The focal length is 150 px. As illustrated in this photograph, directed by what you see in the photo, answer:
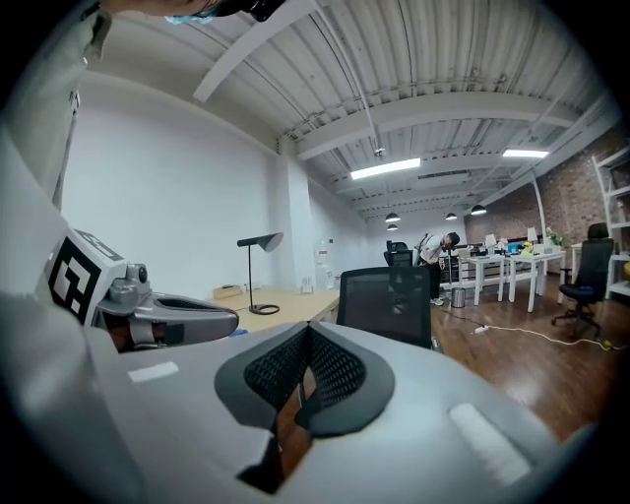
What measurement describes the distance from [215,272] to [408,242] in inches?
206.67

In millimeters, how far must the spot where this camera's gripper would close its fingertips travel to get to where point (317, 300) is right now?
981

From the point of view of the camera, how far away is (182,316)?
0.341 ft

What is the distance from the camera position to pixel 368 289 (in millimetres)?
775

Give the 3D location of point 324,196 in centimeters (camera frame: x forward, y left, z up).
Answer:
(350.4, -29.6, 127.0)

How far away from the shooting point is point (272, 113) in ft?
5.157

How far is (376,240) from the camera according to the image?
499.9cm

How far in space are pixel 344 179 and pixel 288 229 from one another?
269.6 centimetres

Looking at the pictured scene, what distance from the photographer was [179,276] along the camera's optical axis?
0.977m

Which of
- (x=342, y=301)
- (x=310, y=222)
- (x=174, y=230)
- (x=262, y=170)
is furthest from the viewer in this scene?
(x=310, y=222)

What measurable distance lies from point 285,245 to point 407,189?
14.463ft

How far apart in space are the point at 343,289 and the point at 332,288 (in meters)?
1.939

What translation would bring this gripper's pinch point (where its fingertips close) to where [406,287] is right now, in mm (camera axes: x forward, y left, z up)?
(560, -481, -147)

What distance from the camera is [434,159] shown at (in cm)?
260.8

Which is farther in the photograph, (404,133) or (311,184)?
(311,184)

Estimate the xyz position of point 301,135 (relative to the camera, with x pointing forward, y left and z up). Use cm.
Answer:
(206.5, 16.9, 183.1)

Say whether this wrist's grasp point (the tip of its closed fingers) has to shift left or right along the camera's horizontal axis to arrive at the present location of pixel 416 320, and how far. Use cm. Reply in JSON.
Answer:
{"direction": "right", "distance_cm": 50.2}

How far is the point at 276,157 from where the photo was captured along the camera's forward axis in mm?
2037

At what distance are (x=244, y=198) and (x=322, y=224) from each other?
1.958 metres

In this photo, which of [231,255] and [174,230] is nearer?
[174,230]

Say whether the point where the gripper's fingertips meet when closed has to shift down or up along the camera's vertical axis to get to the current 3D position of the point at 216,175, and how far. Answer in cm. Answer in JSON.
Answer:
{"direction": "up", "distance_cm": 80.7}

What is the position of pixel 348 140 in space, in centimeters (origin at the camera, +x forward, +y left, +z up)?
(179.7, -51.8, 152.7)

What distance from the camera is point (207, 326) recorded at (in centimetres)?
11.6

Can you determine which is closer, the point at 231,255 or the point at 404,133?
the point at 231,255

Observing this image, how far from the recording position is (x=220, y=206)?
4.416ft

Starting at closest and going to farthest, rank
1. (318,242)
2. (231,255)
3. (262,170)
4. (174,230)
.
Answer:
(174,230), (231,255), (262,170), (318,242)

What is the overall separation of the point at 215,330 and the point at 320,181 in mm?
3485
